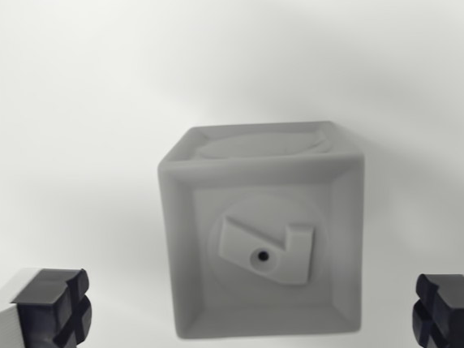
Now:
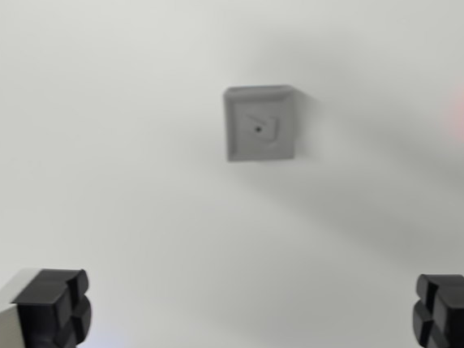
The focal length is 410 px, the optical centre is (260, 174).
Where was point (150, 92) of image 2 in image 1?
[13, 135]
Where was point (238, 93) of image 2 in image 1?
[204, 164]
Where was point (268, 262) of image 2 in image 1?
out of view
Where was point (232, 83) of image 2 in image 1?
[202, 116]
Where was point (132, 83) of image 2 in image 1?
out of view
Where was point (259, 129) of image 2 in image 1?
[264, 256]
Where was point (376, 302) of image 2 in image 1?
out of view
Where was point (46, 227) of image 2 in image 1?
out of view
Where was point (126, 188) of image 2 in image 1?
out of view
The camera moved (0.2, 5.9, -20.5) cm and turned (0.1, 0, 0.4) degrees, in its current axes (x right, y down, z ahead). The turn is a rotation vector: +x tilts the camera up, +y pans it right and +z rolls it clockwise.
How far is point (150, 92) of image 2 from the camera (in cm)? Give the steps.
In image 1: (13, 135)
Lens distortion: small
With the camera's turn undone = (13, 135) rotated by (-0.1, 0, -0.4) degrees = (13, 137)
Parallax in x = 13 - 150 = -137 px
Pixels from centre = 13 - 260 = -247 px
Depth = (focal length * move right - pixels from centre * move ahead) / parallax = (410 * 0.2 - (-247) * (-20.5)) / (-137) = (82 - 5063.5) / (-137) = -4981.5 / (-137) = 36.4 cm
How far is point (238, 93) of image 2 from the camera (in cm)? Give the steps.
In image 1: (204, 164)
Lens distortion: small
With the camera's turn undone = (204, 164) rotated by (-0.1, 0, -0.4) degrees = (204, 165)
Parallax in y = 165 - 93 = 72 px
Pixels from centre = 165 - 174 = -9 px
Depth = (focal length * move down - pixels from centre * move ahead) / parallax = (410 * 5.9 - (-9) * (-20.5)) / 72 = (2419 - 184.5) / 72 = 2234.5 / 72 = 31.0 cm
